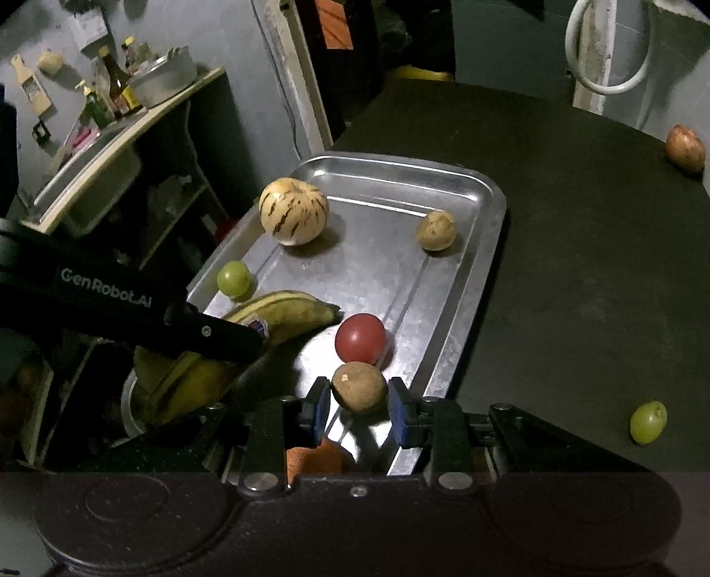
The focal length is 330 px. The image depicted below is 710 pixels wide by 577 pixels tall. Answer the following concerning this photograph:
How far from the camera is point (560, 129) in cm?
30.9

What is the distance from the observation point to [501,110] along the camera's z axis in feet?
1.126

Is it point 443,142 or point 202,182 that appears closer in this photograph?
point 443,142

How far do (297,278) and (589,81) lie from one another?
1.994 feet

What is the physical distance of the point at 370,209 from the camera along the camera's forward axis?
27.3 centimetres

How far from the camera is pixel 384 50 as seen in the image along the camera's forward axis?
122.9cm

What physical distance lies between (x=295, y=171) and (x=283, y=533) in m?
0.318

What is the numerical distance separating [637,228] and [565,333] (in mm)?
153

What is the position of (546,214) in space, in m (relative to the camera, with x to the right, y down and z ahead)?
(0.158, -0.077, 0.241)

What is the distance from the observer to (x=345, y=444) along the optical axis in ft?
0.578

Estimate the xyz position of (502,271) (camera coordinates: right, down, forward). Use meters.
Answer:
(0.102, -0.024, 0.219)

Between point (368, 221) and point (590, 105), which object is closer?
point (368, 221)

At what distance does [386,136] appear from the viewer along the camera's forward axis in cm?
33.5

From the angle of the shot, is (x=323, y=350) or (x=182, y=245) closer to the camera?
(x=323, y=350)

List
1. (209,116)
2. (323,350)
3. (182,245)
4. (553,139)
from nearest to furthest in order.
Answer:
(323,350)
(553,139)
(209,116)
(182,245)

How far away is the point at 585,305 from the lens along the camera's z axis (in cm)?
19.3

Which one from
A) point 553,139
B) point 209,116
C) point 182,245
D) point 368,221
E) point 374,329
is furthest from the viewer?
point 182,245

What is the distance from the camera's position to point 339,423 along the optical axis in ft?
0.602

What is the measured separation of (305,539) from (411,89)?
0.509 meters

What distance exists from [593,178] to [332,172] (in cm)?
26.9

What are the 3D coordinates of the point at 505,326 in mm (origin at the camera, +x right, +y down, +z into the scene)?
(93, 13, 197)

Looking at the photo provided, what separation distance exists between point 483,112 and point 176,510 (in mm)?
452

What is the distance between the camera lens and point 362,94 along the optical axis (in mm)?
1346
